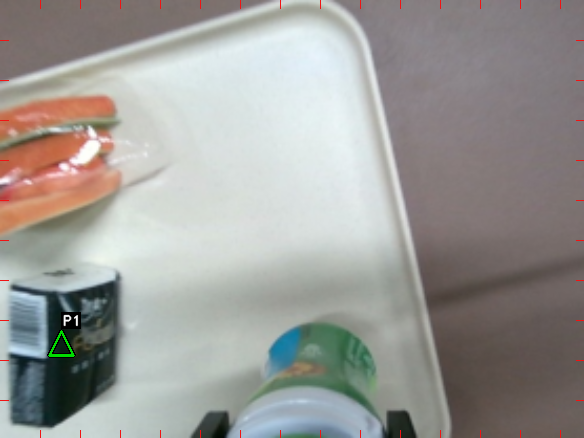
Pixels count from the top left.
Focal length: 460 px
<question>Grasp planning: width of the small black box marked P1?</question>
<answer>5.6 centimetres</answer>
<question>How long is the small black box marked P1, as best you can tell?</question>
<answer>8.0 centimetres</answer>
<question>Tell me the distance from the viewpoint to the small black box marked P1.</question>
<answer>22.4 centimetres</answer>
